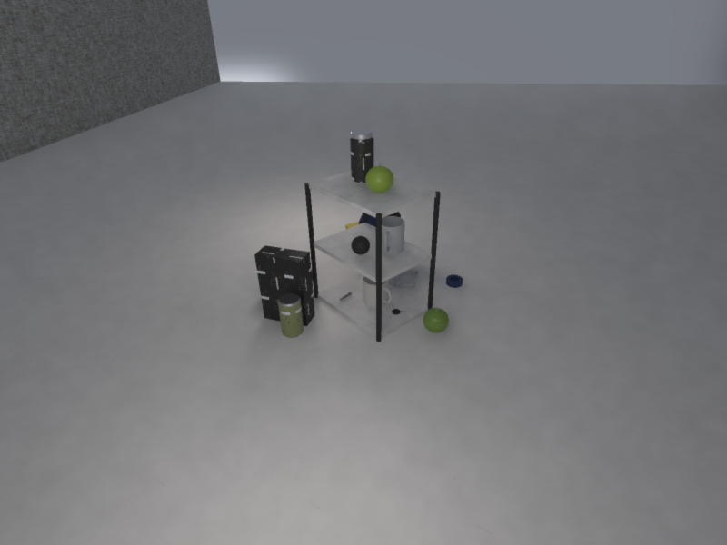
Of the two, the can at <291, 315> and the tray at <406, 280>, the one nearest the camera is the can.
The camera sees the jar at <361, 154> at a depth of 133 centimeters.
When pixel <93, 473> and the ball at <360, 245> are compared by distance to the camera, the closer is pixel <93, 473>.
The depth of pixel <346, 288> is 161 centimeters.
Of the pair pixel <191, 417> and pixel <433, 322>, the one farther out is pixel <433, 322>.
